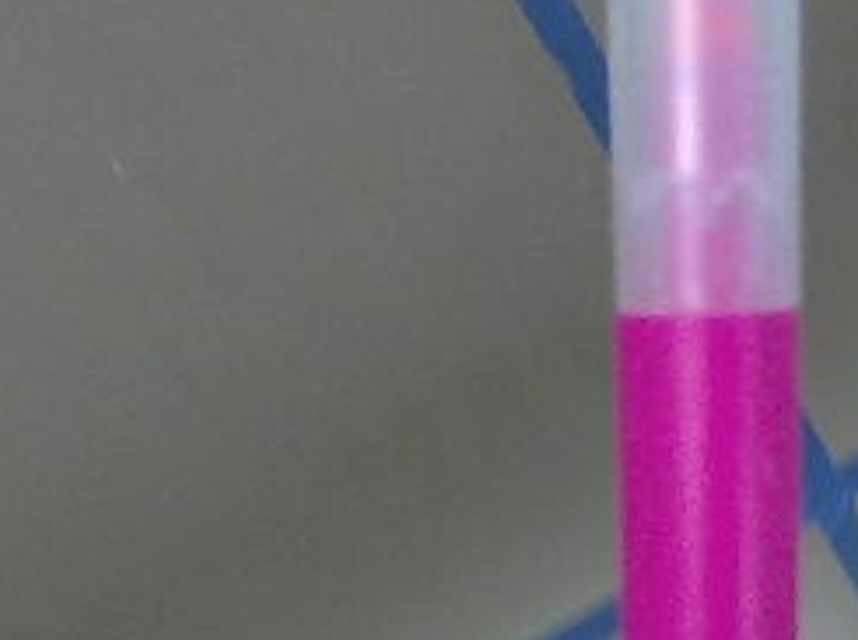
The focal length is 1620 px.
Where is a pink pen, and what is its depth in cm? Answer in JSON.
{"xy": [705, 12], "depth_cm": 13.3}
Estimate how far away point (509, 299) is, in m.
0.362
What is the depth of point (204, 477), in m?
0.373
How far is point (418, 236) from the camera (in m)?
0.355
